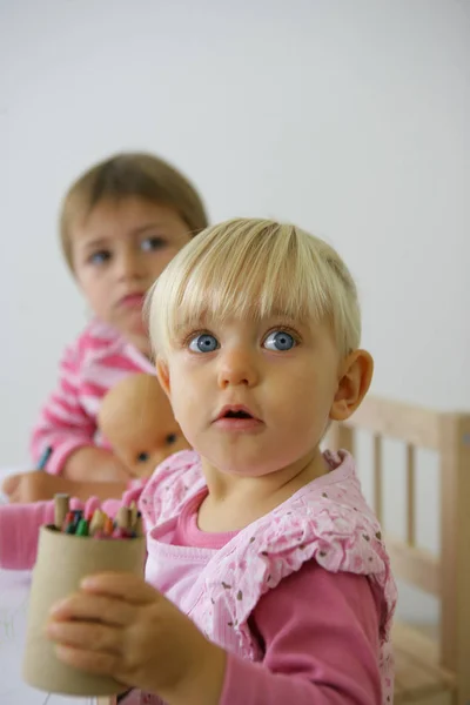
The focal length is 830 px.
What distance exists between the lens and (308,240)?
2.00ft

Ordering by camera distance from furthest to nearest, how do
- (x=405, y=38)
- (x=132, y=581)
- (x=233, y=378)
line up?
(x=405, y=38)
(x=233, y=378)
(x=132, y=581)

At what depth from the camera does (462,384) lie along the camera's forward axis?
179 cm

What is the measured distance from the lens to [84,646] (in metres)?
0.41

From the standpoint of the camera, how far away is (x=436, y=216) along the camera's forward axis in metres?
1.71

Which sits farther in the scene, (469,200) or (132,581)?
(469,200)

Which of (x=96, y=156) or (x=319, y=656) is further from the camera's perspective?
(x=96, y=156)

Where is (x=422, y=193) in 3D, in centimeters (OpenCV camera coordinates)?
(38, -32, 169)

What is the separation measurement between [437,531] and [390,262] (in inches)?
23.9

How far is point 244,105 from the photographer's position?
1.65 metres

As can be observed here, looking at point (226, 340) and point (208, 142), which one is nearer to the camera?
point (226, 340)

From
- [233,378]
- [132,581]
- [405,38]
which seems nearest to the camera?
[132,581]

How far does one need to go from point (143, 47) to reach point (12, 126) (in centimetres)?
29

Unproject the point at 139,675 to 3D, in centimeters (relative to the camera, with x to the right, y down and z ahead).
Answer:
(-5, 16, 42)

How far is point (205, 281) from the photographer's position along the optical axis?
0.59m

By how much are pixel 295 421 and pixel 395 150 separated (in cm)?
122

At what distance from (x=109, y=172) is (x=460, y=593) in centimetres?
68

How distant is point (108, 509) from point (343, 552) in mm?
369

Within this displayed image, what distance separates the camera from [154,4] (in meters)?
1.56

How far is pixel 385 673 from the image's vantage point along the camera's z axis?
0.61 m

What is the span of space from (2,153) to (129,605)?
1.34 meters

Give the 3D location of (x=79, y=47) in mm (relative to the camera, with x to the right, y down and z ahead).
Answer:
(-293, -573, 1569)

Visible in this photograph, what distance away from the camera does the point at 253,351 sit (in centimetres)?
57
